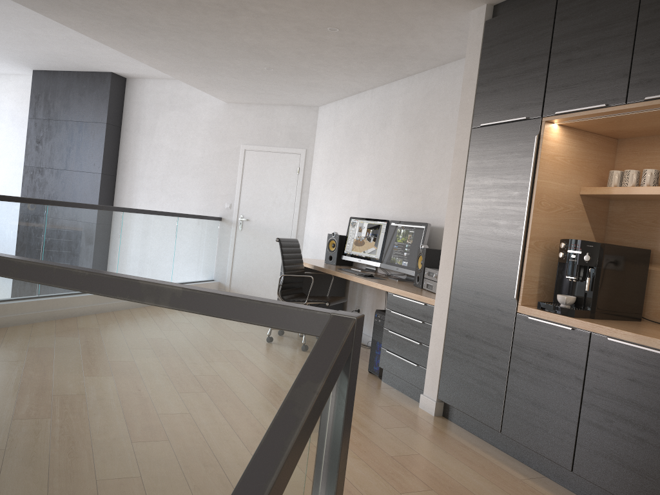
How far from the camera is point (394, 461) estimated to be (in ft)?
9.67

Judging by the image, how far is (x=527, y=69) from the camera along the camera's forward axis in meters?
3.29

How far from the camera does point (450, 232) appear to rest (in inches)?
150

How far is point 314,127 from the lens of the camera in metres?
7.55

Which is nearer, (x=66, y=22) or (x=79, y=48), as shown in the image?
(x=66, y=22)

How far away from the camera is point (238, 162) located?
26.0ft

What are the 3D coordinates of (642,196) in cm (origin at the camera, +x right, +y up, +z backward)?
(165, 27, -301)

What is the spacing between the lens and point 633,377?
2.53 metres

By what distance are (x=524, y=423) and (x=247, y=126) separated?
590 cm

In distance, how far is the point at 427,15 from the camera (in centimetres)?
398

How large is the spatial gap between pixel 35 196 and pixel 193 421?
8.70m

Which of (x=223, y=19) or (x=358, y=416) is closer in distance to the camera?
(x=358, y=416)

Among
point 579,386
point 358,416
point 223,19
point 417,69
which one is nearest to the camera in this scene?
point 579,386

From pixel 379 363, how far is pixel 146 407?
3410 mm

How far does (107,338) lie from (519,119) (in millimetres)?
2727

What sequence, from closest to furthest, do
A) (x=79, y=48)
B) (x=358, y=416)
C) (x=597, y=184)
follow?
(x=597, y=184) < (x=358, y=416) < (x=79, y=48)

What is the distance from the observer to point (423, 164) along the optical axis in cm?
523

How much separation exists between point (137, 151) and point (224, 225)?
185cm

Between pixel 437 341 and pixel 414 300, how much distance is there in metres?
0.39

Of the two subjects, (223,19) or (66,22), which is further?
(66,22)

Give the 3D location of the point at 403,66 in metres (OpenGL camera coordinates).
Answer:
(0.68, 1.67, -5.27)

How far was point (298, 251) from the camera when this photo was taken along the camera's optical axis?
5733 mm

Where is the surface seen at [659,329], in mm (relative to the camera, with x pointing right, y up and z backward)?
(1613, -403, -2802)
